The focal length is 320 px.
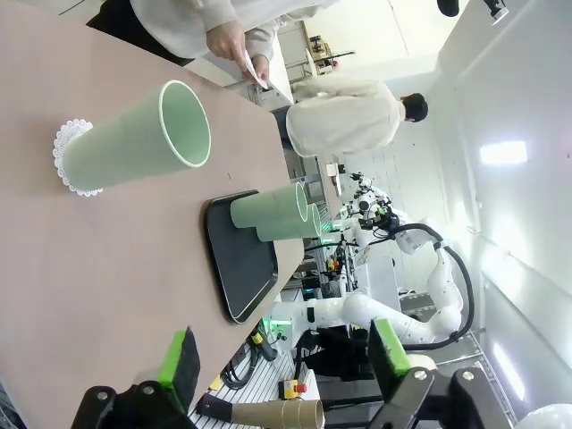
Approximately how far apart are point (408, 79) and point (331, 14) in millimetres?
1687

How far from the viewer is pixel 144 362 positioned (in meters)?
0.374

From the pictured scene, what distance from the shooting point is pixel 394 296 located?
258.4cm

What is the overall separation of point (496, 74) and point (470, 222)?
2.130 metres

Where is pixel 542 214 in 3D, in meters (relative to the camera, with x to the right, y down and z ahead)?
(2.286, -0.036, 2.230)

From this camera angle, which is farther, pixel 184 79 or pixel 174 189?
pixel 184 79

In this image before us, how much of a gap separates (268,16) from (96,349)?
77.6 cm

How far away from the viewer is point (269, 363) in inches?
43.92

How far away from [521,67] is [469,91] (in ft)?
3.770

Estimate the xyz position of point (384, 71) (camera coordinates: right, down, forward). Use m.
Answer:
(1.301, -1.886, 3.769)

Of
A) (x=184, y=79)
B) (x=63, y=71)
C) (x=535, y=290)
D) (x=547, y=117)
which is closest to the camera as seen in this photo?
(x=63, y=71)

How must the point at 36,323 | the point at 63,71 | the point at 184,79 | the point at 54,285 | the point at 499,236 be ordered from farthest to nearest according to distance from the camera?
the point at 499,236
the point at 184,79
the point at 63,71
the point at 54,285
the point at 36,323

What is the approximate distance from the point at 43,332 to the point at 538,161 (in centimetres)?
314.8

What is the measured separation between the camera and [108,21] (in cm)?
59.3

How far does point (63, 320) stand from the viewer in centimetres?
27.4

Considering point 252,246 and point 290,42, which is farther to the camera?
point 290,42

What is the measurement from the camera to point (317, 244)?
2.607m

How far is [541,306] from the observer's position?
90.28 inches

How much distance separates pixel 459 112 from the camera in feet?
11.848

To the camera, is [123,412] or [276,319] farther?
[276,319]

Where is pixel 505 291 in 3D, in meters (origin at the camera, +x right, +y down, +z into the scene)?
(2.554, 0.850, 3.069)

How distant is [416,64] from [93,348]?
4383mm

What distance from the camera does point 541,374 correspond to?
7.141ft
